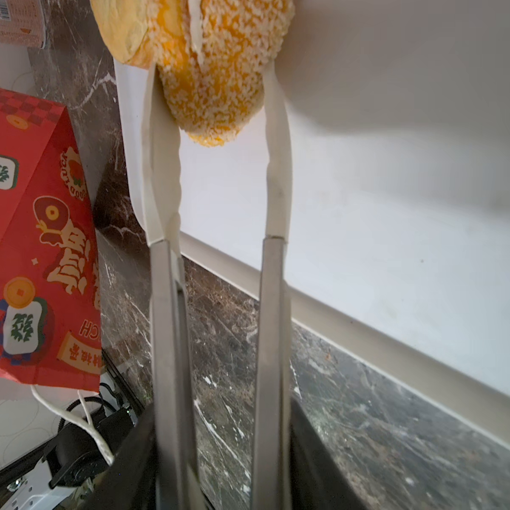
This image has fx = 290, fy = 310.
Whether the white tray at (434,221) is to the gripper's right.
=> Yes
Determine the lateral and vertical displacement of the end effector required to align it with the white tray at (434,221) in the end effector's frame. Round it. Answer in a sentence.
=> To line the gripper up with the white tray at (434,221) in its own frame, it should move 3 in right and 2 in up.
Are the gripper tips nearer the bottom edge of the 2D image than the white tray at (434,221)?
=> Yes.
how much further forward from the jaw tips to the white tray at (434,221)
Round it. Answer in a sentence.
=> In the pointing direction, the distance still to close between the jaws and the white tray at (434,221) is 2 in.
